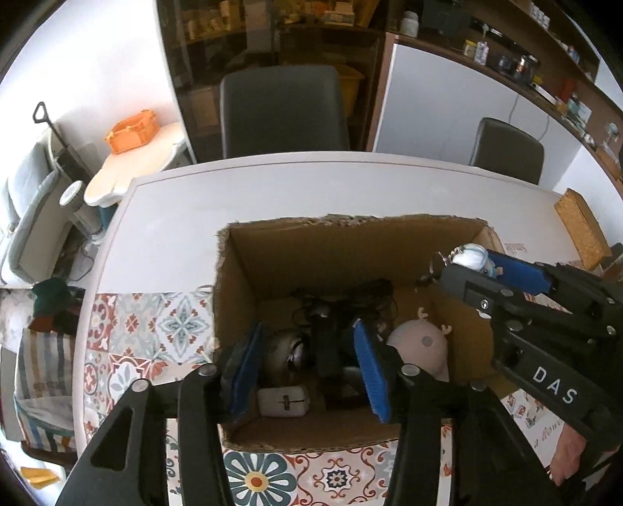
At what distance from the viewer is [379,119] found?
0.80 metres

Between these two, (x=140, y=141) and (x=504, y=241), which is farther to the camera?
(x=140, y=141)

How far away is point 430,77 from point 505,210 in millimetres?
605

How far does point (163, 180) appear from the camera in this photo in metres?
0.42

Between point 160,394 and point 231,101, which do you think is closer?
point 160,394

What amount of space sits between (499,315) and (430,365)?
0.16 m

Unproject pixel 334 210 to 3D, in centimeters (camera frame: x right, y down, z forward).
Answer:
(4.0, -8.8, 37.8)

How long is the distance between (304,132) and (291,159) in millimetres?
308

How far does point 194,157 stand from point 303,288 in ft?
3.53

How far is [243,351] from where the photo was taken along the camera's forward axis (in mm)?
91

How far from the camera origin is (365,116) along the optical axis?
927 millimetres

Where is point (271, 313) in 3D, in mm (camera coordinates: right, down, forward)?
(-44, 57, 273)

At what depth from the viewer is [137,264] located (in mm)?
321

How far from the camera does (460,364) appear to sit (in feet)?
0.72

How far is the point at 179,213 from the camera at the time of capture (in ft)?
1.23

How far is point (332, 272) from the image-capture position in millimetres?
233

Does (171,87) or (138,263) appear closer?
(138,263)

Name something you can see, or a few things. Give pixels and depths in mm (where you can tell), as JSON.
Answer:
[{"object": "white mouse", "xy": [284, 401], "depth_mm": 190}, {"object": "white table", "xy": [272, 190], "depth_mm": 399}, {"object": "open cardboard box", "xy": [272, 249], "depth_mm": 190}, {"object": "orange crate", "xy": [132, 130], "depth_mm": 852}, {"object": "woven box", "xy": [580, 229]}]
